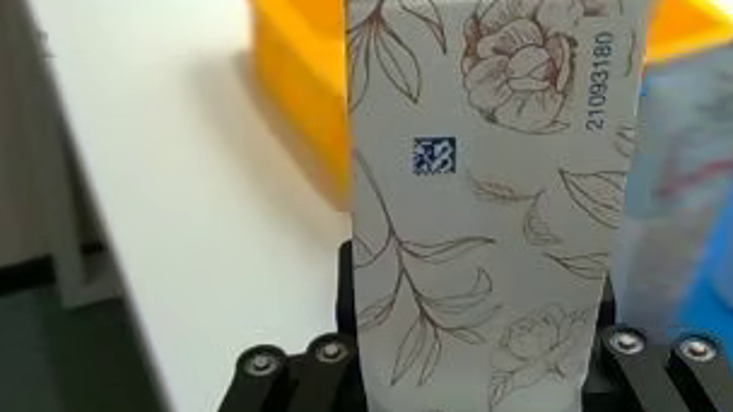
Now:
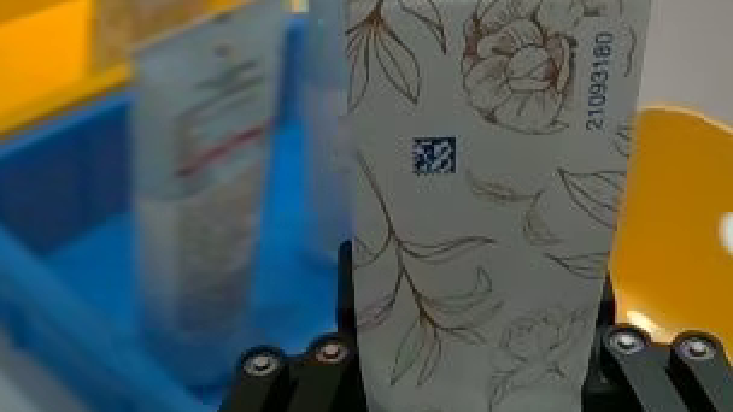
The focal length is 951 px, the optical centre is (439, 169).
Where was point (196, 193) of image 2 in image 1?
[654, 198]
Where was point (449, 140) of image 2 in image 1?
moved
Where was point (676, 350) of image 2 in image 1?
on the gripper
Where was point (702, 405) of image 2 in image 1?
on the gripper
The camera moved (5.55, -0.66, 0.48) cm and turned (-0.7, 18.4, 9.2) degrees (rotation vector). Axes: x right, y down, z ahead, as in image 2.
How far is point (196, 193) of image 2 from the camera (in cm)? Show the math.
In image 1: (654, 198)
Lens distortion: small
Corrected for the turn = (654, 198) rotated by (0.7, -18.4, -9.2) degrees = (347, 176)
Shift in x = 347 - 196 = 151 px
Pixels from centre = 347 - 439 = -92 px
Depth = (focal length * move right - pixels from centre * move ahead) / shift = (951 * 5.55 - (-92) * 0.48) / 151 = (5278.05 - (-44.16)) / 151 = 5322.21 / 151 = 35.2 cm
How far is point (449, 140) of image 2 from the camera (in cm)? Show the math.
In image 1: it moved, so can't triangulate
Estimated depth ~ 11.7 cm
